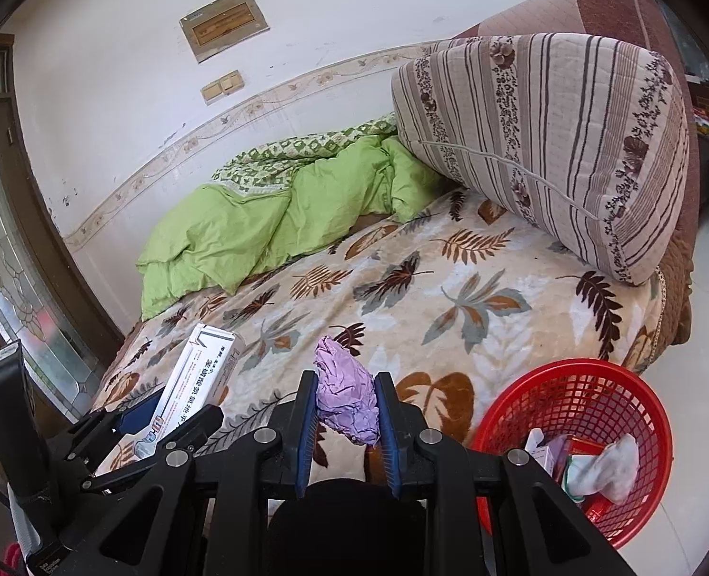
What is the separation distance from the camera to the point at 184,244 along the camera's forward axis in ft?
2.595

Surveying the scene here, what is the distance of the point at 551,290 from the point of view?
34.0 cm

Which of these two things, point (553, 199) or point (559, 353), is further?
point (553, 199)

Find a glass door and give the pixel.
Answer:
[11,278]

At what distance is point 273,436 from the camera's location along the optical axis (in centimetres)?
7.2

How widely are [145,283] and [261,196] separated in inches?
22.24

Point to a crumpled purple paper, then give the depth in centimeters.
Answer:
(346, 398), 10.2 centimeters

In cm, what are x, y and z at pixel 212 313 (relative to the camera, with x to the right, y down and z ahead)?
(-37.5, 6.4, 70.9)

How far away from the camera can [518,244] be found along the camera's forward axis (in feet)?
1.541

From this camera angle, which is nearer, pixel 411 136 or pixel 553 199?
pixel 553 199

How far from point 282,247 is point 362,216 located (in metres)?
0.254

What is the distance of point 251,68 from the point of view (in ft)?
2.854

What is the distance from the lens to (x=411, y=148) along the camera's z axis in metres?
0.770

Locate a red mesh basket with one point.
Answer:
(582,393)

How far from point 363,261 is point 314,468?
1.517ft

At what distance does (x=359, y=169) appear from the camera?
31.60 inches

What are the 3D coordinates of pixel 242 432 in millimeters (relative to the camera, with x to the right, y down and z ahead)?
(-148, 191, 334)

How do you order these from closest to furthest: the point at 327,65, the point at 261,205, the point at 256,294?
the point at 256,294 → the point at 261,205 → the point at 327,65

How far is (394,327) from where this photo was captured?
414mm

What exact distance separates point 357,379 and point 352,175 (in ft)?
2.558
